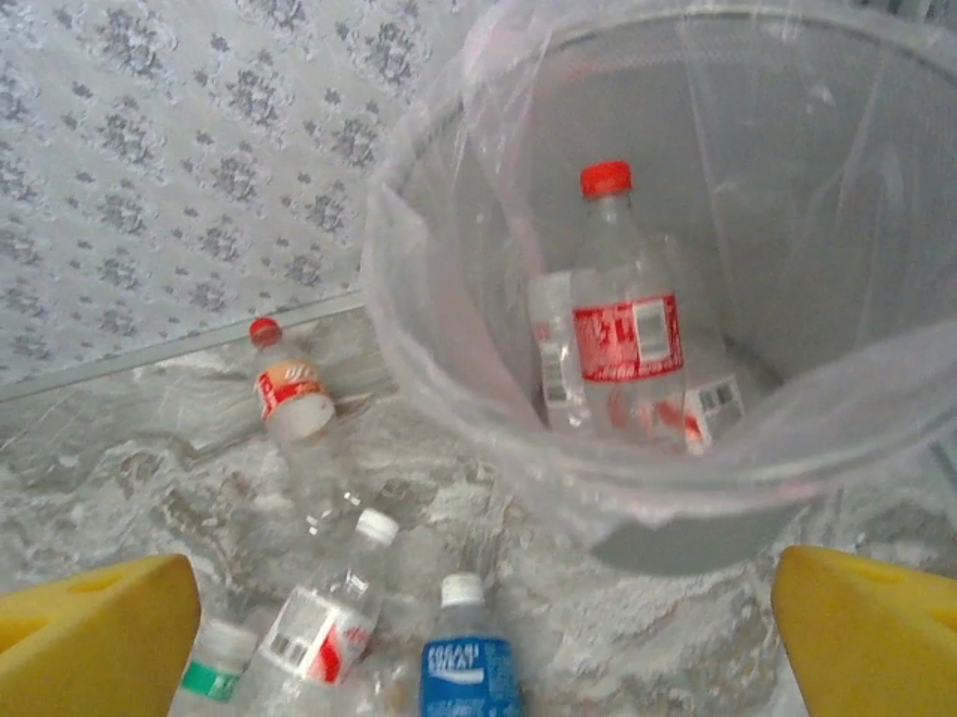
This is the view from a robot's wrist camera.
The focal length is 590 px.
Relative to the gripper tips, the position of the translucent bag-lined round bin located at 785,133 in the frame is higher.
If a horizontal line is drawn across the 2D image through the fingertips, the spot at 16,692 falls below it.
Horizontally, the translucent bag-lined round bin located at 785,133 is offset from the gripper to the right.
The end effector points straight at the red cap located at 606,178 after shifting 7.5 centimeters to the right and 2.1 centimeters up.
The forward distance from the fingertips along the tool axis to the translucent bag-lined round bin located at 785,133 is 28.6 centimeters.
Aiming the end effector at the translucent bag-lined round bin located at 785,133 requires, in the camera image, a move up.
